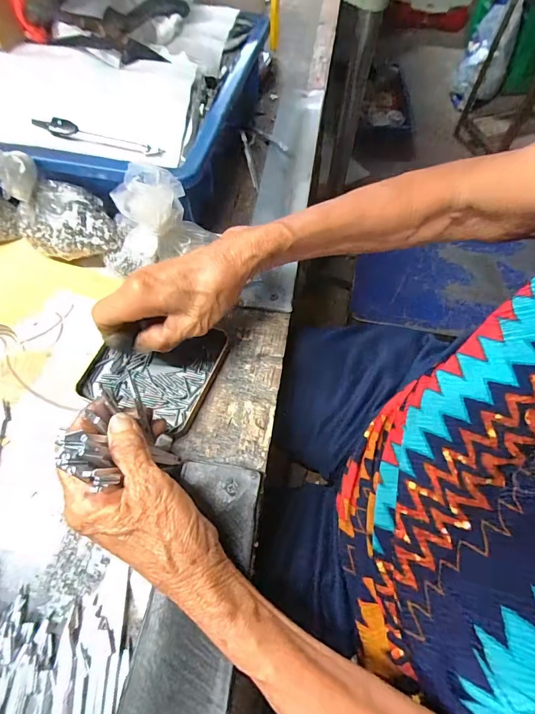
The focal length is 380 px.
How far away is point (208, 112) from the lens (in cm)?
35.7

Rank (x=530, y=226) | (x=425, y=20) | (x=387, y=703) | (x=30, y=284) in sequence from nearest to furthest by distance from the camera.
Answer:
(x=387, y=703) → (x=530, y=226) → (x=30, y=284) → (x=425, y=20)

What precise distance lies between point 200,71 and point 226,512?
42.5 centimetres

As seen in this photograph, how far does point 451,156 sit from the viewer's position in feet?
4.84

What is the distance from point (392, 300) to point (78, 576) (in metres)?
0.90

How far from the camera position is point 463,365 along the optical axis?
0.857 ft

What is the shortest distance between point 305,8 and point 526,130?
1276 millimetres

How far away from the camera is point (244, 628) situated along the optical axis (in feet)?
0.64

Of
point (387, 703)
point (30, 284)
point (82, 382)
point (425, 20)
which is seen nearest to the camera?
point (387, 703)

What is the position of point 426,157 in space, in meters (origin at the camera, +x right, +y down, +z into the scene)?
(0.606, -0.761, 1.462)

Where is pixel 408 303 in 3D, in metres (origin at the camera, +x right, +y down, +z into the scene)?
(0.361, -0.138, 0.978)

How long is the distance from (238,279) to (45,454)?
0.654ft

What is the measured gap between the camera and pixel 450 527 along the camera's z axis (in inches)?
9.52

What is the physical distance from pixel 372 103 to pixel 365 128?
21.8 cm

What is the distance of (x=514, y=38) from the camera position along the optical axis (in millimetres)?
1315

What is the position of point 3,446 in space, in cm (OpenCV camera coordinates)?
(-20.3, 6.9, 29.5)

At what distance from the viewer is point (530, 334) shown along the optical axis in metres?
0.23

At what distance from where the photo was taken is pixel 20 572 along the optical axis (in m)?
0.25

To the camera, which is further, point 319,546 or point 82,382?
point 319,546

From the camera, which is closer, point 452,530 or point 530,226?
point 452,530

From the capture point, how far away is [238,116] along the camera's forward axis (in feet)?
1.52

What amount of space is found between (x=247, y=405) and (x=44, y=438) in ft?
0.53

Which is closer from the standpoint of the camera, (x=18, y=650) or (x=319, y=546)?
(x=18, y=650)
